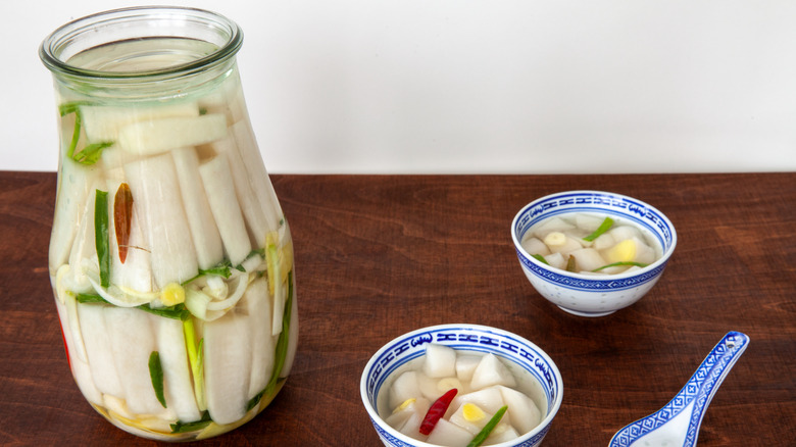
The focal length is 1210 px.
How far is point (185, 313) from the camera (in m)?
0.67
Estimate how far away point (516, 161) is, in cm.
111.7
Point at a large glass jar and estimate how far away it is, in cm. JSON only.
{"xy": [165, 228], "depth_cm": 65.8}
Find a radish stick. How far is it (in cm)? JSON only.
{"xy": [162, 218], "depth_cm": 65.8}
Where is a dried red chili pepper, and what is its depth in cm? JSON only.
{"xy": [122, 218], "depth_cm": 65.4}
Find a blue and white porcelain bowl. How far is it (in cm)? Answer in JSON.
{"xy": [593, 285], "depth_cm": 78.9}
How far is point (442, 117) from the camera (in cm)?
108.6
